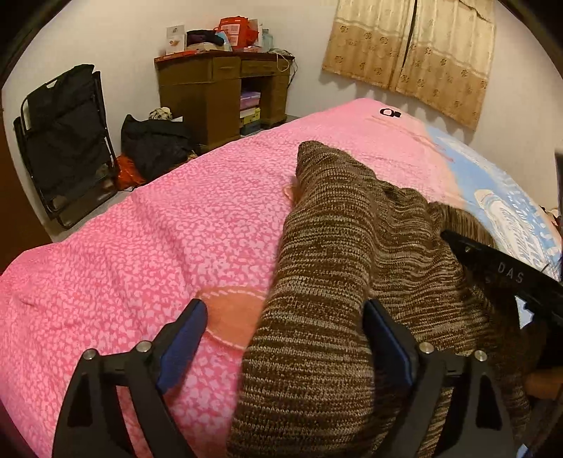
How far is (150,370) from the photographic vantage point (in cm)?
5.9

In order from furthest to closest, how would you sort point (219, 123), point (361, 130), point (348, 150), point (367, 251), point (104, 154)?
point (219, 123)
point (104, 154)
point (361, 130)
point (348, 150)
point (367, 251)

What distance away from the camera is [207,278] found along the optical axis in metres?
0.125

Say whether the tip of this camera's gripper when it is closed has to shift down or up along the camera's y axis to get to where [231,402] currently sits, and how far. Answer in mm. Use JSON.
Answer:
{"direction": "down", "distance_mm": 39}

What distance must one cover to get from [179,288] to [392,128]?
65.7cm

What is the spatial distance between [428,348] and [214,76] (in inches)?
60.86

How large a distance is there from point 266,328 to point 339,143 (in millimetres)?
324

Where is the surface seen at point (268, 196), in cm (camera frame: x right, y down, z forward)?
(-1.2, -4.2, 19.0)

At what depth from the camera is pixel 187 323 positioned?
88mm

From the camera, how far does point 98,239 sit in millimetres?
131

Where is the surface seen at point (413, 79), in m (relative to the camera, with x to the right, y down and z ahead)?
(1.071, -1.345, 1.159)

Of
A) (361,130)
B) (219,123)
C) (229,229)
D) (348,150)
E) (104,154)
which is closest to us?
(229,229)

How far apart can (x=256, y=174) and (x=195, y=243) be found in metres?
0.107

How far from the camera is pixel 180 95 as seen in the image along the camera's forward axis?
115.7cm

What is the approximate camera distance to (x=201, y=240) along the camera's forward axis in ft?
0.474

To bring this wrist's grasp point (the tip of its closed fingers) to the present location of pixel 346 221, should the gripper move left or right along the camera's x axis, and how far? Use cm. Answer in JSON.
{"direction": "right", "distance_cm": 3.3}

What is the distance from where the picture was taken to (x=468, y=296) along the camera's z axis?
105 millimetres

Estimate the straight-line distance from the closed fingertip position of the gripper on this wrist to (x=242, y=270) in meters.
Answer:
0.031

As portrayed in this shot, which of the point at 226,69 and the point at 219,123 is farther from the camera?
the point at 219,123

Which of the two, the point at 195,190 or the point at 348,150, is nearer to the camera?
the point at 195,190

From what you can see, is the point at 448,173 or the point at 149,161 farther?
the point at 149,161

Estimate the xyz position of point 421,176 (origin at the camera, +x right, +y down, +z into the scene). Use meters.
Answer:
(0.225, -0.110, 0.292)

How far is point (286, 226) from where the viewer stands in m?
0.128

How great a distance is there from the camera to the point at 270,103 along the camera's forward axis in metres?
1.694

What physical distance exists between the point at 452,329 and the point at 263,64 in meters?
1.918

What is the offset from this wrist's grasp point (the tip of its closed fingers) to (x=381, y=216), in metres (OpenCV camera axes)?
(0.069, -0.054, 0.011)

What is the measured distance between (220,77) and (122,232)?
1454 millimetres
